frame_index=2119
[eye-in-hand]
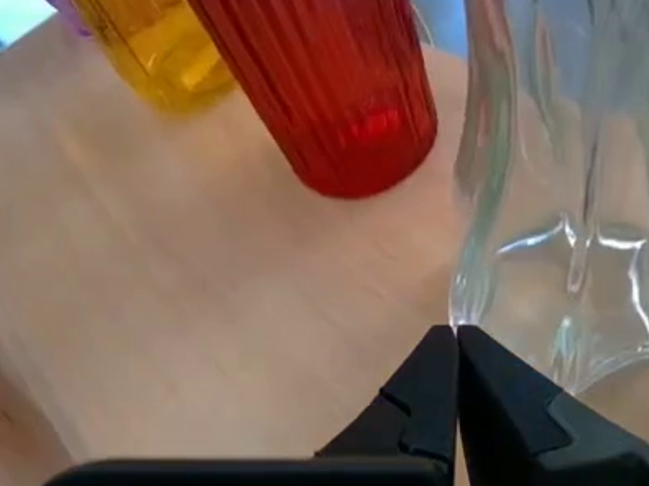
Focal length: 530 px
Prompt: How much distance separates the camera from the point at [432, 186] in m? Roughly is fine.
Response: 0.19 metres.

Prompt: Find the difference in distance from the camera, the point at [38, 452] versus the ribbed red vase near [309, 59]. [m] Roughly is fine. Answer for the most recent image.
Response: 0.22 metres.

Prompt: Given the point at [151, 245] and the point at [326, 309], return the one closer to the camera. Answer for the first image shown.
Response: The point at [326, 309].

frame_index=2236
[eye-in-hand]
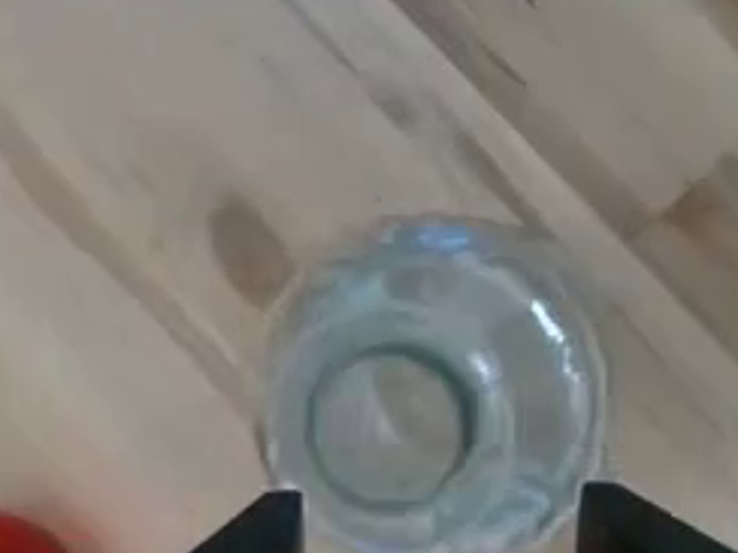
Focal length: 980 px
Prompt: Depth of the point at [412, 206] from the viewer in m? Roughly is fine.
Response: 0.23 metres.

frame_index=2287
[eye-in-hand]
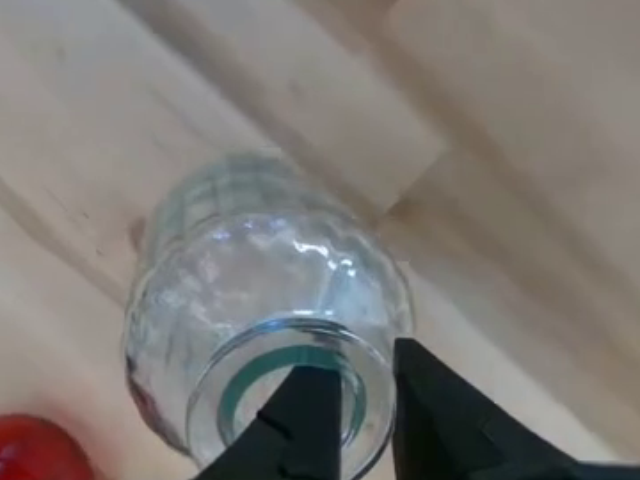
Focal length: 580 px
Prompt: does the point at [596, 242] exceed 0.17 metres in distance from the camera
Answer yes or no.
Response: Yes.

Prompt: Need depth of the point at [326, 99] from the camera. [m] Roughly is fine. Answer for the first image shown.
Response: 0.16 metres.

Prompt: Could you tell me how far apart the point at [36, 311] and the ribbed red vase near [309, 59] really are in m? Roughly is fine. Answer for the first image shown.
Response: 0.15 metres.

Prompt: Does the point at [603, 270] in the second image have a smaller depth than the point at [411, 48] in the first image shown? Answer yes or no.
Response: No.

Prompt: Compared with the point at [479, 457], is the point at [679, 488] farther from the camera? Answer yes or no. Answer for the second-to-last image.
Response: Yes.

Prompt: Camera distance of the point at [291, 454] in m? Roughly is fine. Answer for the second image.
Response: 0.14 metres.

